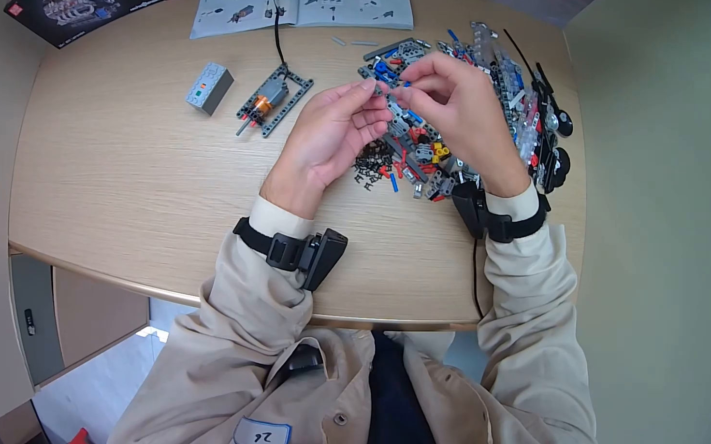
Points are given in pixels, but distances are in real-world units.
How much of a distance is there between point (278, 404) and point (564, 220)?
482mm

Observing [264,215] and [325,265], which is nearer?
[264,215]

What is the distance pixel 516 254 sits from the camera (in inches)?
11.07

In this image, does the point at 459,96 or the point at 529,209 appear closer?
the point at 459,96

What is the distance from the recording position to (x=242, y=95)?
0.362m

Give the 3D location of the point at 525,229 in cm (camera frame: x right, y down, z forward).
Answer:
(17.0, 0.8, 26.2)

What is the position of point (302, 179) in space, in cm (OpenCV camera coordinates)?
(-5.1, -4.1, 28.0)

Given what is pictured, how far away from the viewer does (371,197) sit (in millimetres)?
378

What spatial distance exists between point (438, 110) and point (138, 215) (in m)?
0.410

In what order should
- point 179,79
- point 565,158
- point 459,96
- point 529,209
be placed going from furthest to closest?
1. point 565,158
2. point 179,79
3. point 529,209
4. point 459,96

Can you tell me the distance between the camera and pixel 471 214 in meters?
0.323

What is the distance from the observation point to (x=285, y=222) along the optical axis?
11.17 inches

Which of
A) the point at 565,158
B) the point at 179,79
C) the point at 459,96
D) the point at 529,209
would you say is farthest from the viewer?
the point at 565,158

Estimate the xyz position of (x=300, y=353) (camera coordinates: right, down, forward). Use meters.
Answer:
(-0.063, 0.156, 0.323)

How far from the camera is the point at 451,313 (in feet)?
1.279

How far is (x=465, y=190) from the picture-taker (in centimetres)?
32.0

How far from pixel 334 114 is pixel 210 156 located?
20.0 cm

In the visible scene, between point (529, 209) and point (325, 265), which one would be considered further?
point (325, 265)

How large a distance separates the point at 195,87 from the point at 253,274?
25.5cm

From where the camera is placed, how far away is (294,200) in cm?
28.2

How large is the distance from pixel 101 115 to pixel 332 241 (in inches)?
17.46

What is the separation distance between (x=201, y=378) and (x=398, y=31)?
0.501 meters

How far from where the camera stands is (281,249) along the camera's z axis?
284 millimetres
